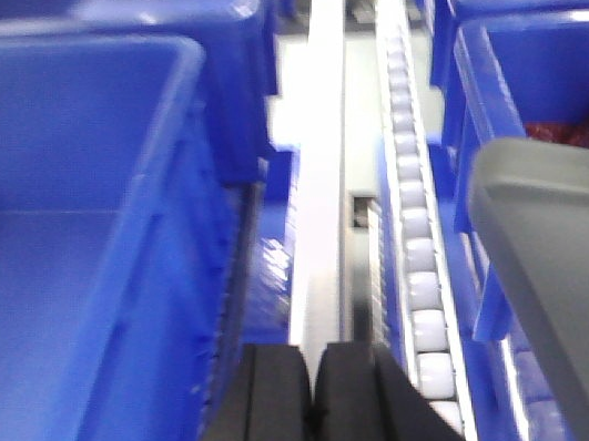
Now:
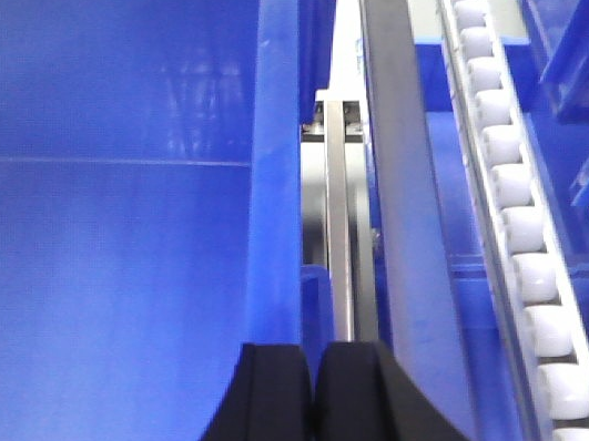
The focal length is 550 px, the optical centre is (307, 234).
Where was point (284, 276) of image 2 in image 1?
[147, 240]
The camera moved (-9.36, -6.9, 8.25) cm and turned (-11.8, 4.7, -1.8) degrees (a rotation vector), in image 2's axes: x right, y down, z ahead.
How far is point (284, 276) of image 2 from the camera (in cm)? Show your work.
Match in image 1: (147, 240)
Lens distortion: small
Corrected for the turn = (147, 240) rotated by (11.8, -4.7, 1.8) degrees = (94, 118)
Parallax in x = 94 - 284 = -190 px
Pixels from centre = 94 - 307 = -213 px
Depth = (focal length * move right - pixels from centre * move ahead) / parallax = (550 * (-9.36) - (-213) * 8.25) / (-190) = (-5148 - (-1757.25)) / (-190) = -3390.75 / (-190) = 17.8 cm
